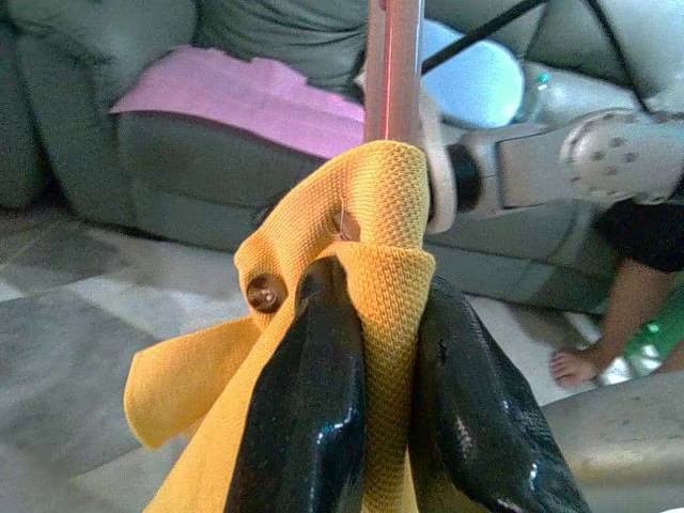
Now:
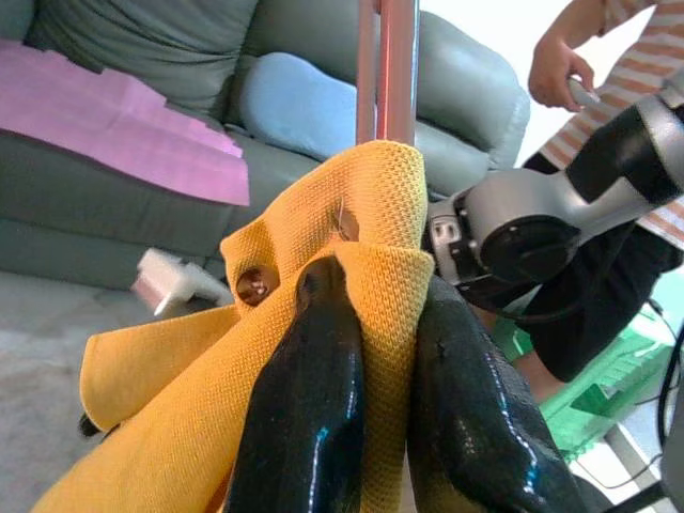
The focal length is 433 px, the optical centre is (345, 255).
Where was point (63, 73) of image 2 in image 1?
[222, 65]
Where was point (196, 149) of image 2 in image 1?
[336, 121]
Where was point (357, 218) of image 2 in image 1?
moved
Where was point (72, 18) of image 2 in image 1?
[226, 18]
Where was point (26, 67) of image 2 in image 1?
[195, 65]
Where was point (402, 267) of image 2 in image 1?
moved
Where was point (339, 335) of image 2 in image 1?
on the gripper
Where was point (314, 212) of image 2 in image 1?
moved
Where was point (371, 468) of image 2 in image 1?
on the gripper
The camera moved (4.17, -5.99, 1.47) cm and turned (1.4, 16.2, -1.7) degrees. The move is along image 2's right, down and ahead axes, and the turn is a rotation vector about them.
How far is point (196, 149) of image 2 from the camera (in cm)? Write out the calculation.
Same point in image 1: (336, 121)
Lens distortion: small
Without the rotation = (336, 121) rotated by (-1.4, -16.2, 1.7) degrees = (214, 125)
Shift in y = 125 − 149 = -24 px
Pixels from centre = 125 − 255 = -130 px
Depth = (focal length × move down − pixels from centre × move ahead) ÷ shift = (433 × (-5.99) − (-130) × 1.47) ÷ (-24) = (-2593.67 − (-191.1)) ÷ (-24) = -2402.57 ÷ (-24) = 100.1 cm
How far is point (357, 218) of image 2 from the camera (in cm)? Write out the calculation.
Same point in image 1: it moved, so can't triangulate
Depth by eye ≈ 8.8 cm
